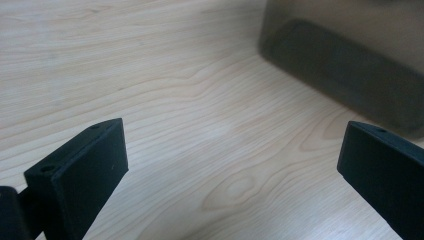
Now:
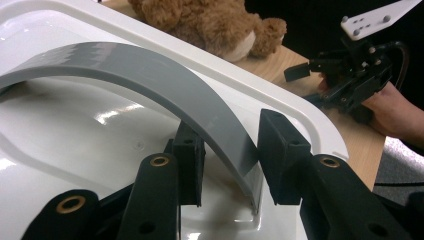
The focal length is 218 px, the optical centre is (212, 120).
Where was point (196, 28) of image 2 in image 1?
out of view
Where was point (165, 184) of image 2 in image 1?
on the gripper
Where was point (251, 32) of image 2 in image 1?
out of view
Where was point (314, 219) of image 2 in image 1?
on the gripper
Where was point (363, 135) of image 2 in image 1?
out of view
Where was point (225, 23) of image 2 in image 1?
out of view
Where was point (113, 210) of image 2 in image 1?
on the gripper
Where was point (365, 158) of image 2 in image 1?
out of view
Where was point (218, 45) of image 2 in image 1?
out of view
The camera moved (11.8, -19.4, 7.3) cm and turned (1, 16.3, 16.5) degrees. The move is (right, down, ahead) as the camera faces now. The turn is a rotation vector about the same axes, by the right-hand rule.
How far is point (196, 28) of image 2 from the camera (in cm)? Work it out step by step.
Match in image 1: out of view, so can't triangulate
Depth by eye ≈ 31.9 cm
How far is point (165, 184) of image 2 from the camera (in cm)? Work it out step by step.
Match in image 1: it moves with the camera, so can't triangulate
Depth by eye ≈ 6.1 cm
